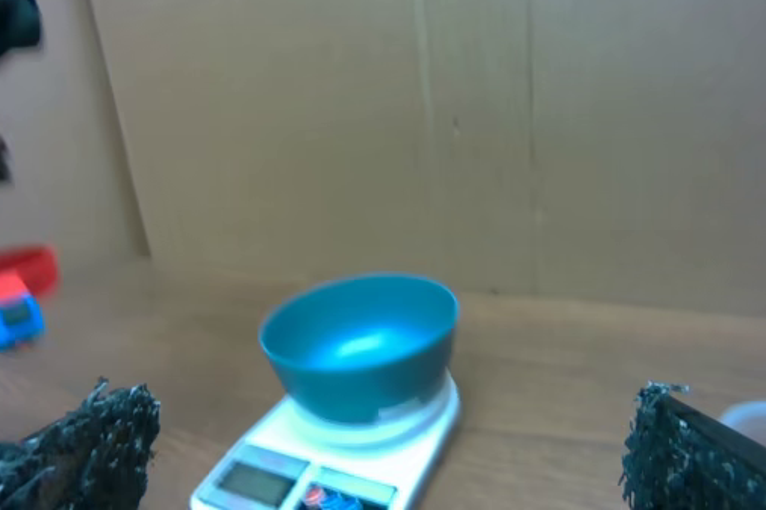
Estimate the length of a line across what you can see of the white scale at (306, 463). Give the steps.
Real size ≈ 18.5 cm
Edges: (210, 471), (447, 438)
Size in pixels = √((447 - 210)² + (471 - 438)²) = 239 px
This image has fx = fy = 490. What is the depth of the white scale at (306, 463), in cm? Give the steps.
Distance = focal length × real size / size in pixels = 490 × 18.5 / 239 = 37.9 cm
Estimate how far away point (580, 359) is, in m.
0.50
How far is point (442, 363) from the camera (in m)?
0.39
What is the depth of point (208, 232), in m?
0.92
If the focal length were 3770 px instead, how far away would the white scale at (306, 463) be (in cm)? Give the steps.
Distance = focal length × real size / size in pixels = 3770 × 18.5 / 239 = 291.8 cm
